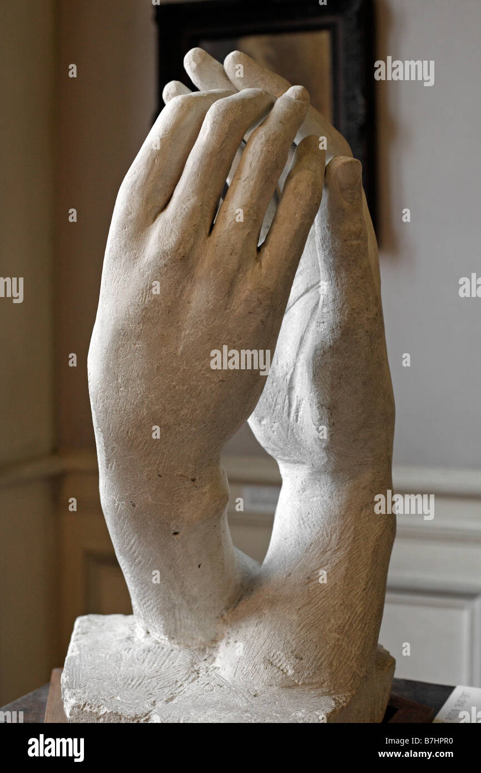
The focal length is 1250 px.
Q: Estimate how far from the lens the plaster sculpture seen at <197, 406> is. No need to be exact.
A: I'd estimate 111 cm.
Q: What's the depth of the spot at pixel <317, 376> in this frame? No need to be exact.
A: Maybe 122 cm.
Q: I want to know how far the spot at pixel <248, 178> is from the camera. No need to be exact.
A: That's 111 cm.
